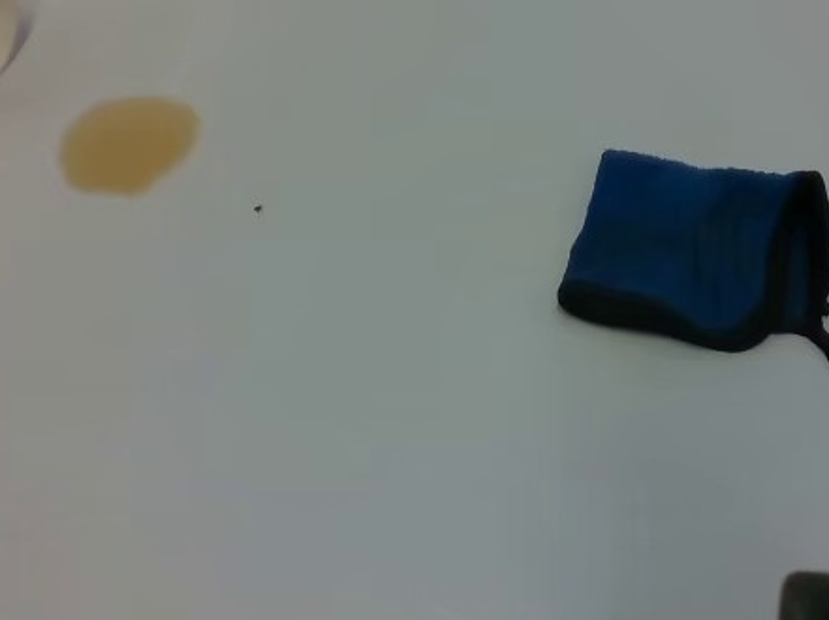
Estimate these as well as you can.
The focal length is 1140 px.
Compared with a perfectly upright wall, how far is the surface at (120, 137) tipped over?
90 degrees.
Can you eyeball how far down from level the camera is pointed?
56 degrees.
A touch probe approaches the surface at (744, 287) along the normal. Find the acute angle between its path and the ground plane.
83 degrees.
